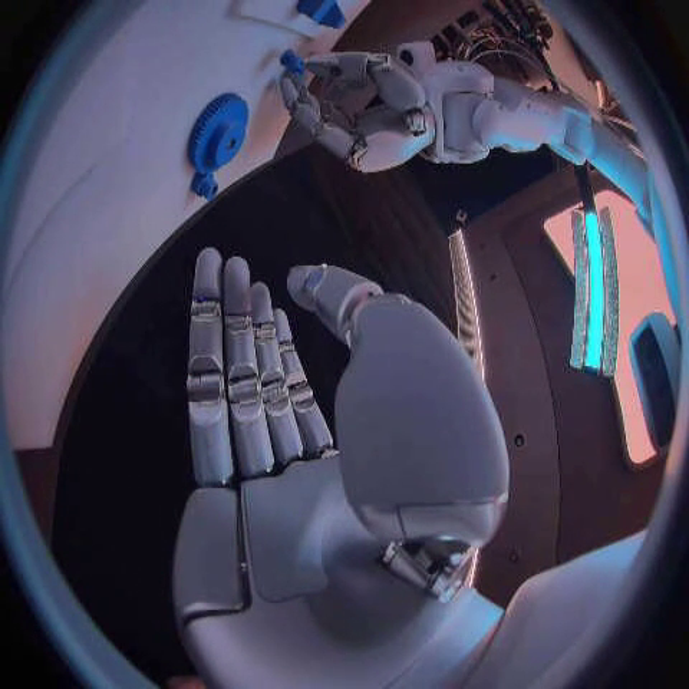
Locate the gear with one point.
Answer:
(217,134)

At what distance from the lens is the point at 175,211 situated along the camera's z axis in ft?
0.42

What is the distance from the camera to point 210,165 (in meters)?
0.12

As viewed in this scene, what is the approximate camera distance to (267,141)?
0.20 metres

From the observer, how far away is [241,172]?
0.20m
